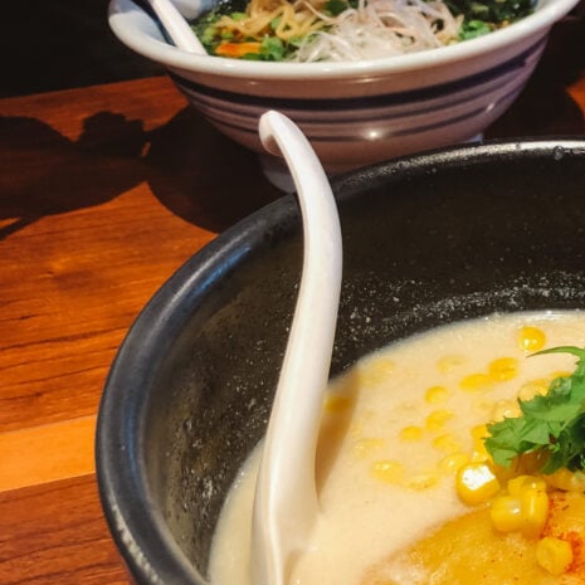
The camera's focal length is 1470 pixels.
Seen from the camera, the white ceramic spoon @ (x=293, y=385) lies at a depth of 40 cm.
The second ramen bowl @ (x=375, y=86) and the white ceramic spoon @ (x=293, y=385) sit about 18 cm from each other.
